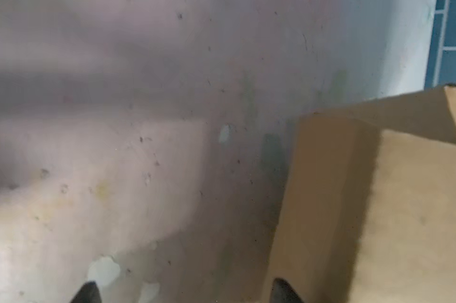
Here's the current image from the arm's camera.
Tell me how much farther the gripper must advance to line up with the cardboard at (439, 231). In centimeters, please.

1.8

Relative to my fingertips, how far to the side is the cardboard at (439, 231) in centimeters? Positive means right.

9.0

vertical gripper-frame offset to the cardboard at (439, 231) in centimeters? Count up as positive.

0.4

